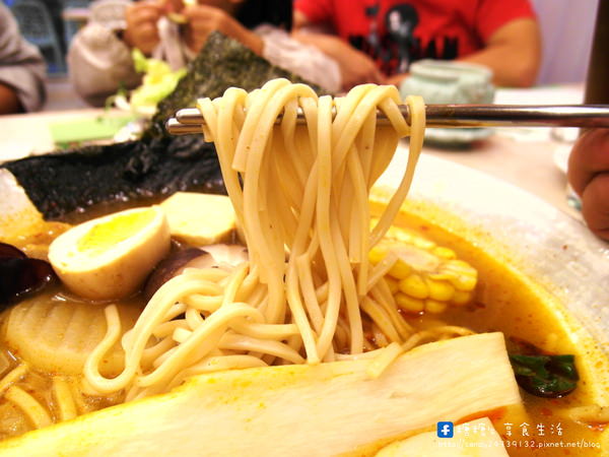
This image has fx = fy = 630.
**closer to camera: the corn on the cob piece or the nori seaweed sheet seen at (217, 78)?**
In this photo, of the corn on the cob piece and the nori seaweed sheet seen at (217, 78), the one closer to the camera is the corn on the cob piece.

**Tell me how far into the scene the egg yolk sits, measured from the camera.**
The distance from the camera to the egg yolk is 27.3 centimetres.

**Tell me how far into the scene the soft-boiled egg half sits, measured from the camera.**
From the lens, the soft-boiled egg half is about 25.6 centimetres away.

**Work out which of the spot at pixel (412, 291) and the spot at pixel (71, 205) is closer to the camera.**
Of the spot at pixel (412, 291) and the spot at pixel (71, 205), the one in front from the camera's view is the spot at pixel (412, 291).

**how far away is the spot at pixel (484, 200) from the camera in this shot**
The camera is separated from the spot at pixel (484, 200) by 31.7 centimetres.

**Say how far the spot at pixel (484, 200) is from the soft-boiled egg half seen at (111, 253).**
The straight-line distance between the spot at pixel (484, 200) and the soft-boiled egg half seen at (111, 253) is 18.1 centimetres.

